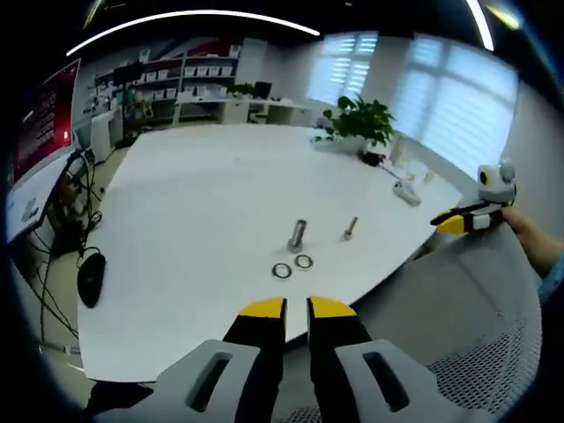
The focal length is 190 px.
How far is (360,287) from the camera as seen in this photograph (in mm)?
322

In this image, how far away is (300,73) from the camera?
3.92 m

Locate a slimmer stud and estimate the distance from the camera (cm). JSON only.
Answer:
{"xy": [350, 227], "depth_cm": 41.1}

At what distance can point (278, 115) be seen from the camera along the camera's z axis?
11.522 feet

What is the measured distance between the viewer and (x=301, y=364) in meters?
0.20

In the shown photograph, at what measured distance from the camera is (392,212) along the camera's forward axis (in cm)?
57.6

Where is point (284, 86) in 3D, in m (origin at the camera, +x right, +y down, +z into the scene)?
(-0.299, -3.701, 4.498)

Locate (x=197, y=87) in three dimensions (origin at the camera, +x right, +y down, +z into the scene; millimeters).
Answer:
(-2666, -3498, 3755)

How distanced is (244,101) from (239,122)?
0.37 meters

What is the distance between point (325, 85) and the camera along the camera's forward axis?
3385 millimetres

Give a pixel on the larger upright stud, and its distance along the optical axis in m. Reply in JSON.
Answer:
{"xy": [297, 235], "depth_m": 0.346}

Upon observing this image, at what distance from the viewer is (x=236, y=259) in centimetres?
32.0

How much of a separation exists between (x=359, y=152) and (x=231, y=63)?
518.5 centimetres

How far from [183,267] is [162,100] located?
5611 mm

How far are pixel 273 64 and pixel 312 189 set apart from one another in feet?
18.52

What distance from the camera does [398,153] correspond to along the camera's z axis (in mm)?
1084

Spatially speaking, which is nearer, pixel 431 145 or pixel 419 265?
pixel 419 265

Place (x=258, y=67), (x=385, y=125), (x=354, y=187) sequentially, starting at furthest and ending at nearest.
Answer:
(x=258, y=67), (x=385, y=125), (x=354, y=187)

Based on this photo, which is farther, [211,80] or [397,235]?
[211,80]
